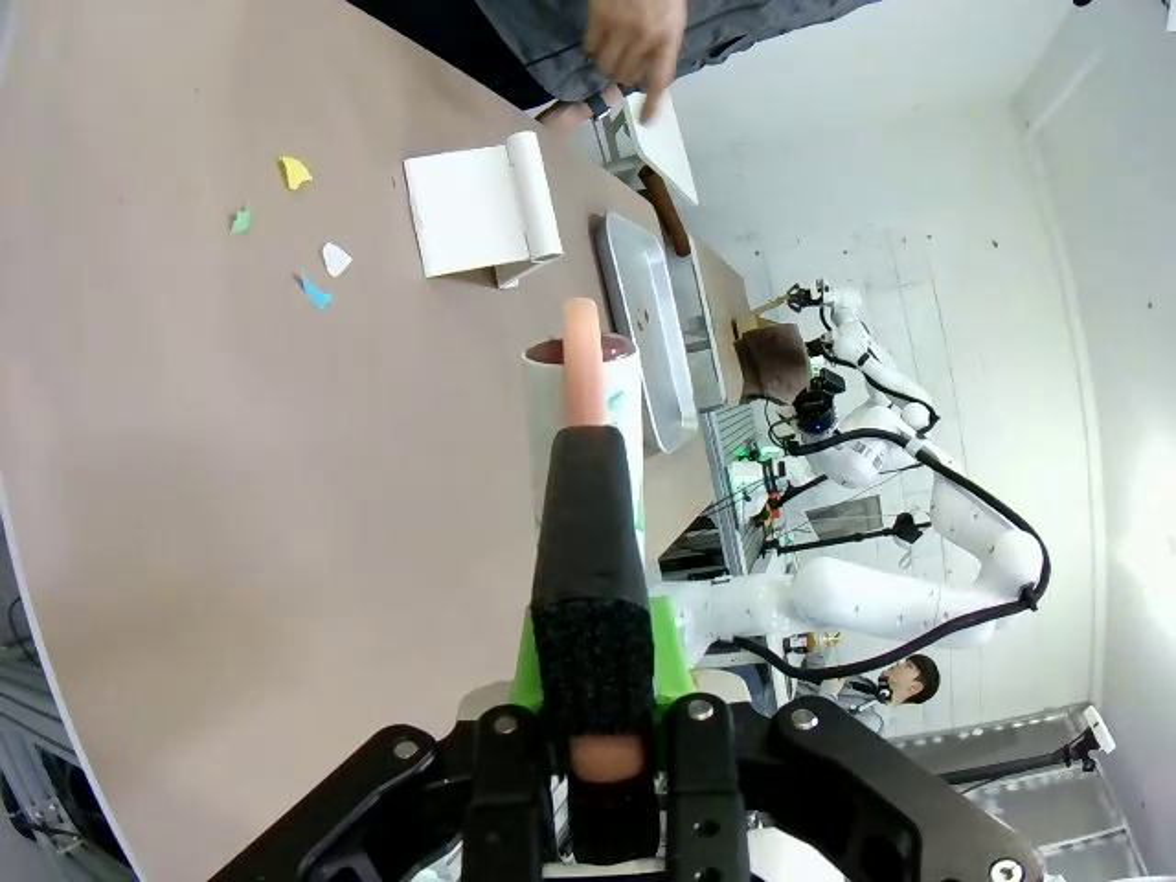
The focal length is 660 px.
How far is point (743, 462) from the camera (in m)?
2.363
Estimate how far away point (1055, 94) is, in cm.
245.1
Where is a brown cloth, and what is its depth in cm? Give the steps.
Position in the image: (774, 357)
Endpoints: (741, 368), (807, 361)
Span in pixels = √((807 − 741)² + (368 − 361)²) = 66 px
True span ≈ 11.4 cm
Depth = focal length × true span ÷ span in pixels = 660 × 11.4 ÷ 66 = 114.0 cm
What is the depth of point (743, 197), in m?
3.999
